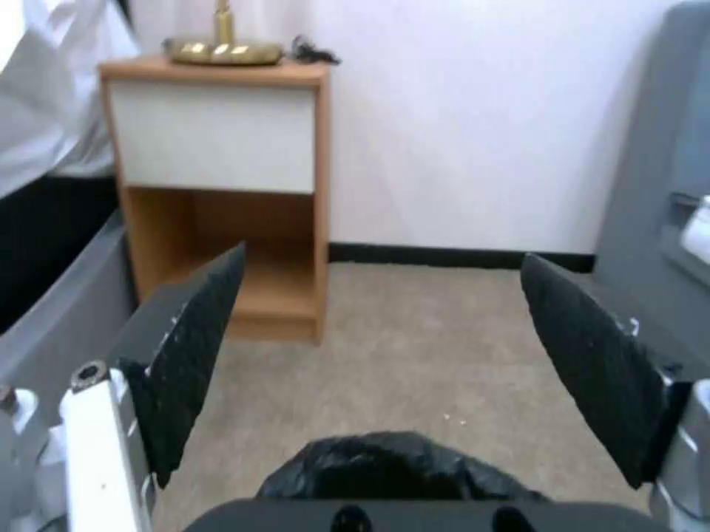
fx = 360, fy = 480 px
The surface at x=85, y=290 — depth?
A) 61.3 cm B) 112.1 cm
A
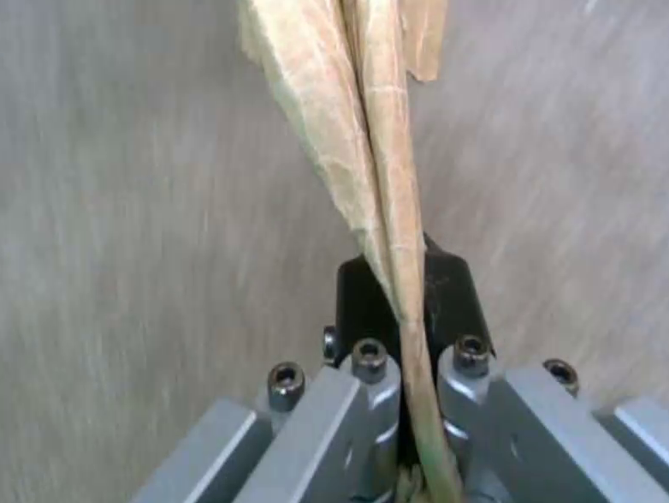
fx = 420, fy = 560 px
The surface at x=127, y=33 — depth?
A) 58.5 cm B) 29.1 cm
B
